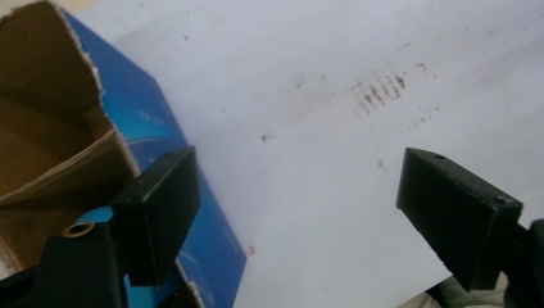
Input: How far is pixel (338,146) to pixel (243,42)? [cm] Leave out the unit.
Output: 17.2
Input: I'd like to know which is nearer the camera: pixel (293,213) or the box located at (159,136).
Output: box located at (159,136)
